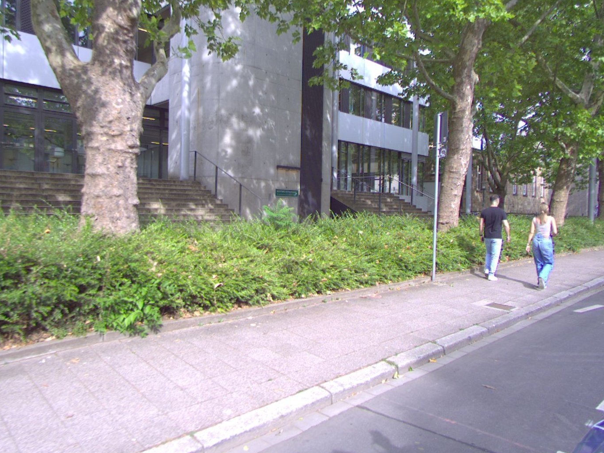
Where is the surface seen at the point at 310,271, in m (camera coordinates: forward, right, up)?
(6.64, 0.11, -0.65)

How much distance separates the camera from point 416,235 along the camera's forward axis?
33.1ft

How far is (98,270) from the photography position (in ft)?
13.5

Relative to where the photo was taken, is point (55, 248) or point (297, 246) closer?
point (55, 248)

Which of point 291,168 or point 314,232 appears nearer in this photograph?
point 314,232

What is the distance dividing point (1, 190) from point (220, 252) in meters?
7.40

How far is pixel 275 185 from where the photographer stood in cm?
1679

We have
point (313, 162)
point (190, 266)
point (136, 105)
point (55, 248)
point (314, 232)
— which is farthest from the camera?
point (313, 162)

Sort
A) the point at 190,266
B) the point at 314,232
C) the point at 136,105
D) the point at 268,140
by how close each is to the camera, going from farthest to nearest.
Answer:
the point at 268,140
the point at 314,232
the point at 190,266
the point at 136,105

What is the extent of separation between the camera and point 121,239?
4622 millimetres

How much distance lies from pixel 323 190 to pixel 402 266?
10563 millimetres

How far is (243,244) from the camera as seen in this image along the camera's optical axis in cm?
742

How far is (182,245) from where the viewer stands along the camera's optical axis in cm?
596

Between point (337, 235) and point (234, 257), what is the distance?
3458mm

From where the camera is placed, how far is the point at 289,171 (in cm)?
1726

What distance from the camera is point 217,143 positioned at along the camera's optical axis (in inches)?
604

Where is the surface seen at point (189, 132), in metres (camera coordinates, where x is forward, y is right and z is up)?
(14.94, -3.97, 3.18)

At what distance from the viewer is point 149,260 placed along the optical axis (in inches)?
182

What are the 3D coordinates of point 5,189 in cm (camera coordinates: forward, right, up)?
(993, -720, 87)

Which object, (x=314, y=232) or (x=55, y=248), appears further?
(x=314, y=232)

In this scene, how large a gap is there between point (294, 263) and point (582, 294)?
5940mm

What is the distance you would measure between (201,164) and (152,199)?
3397mm

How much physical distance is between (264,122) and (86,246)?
1269 cm
